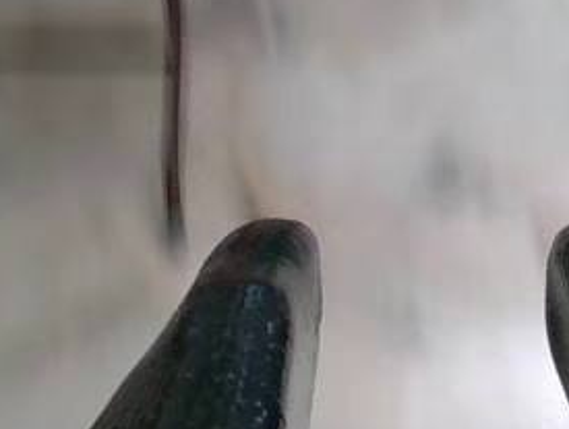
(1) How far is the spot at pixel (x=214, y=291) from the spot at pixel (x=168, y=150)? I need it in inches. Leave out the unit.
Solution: 37.2
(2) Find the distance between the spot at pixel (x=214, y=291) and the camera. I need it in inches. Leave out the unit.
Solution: 2.8
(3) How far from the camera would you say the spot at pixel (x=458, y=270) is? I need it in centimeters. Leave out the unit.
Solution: 93.4
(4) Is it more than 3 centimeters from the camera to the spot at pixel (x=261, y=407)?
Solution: yep
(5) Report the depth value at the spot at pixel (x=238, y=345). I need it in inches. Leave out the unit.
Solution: 2.6
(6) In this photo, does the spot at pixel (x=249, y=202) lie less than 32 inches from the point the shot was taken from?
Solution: nope
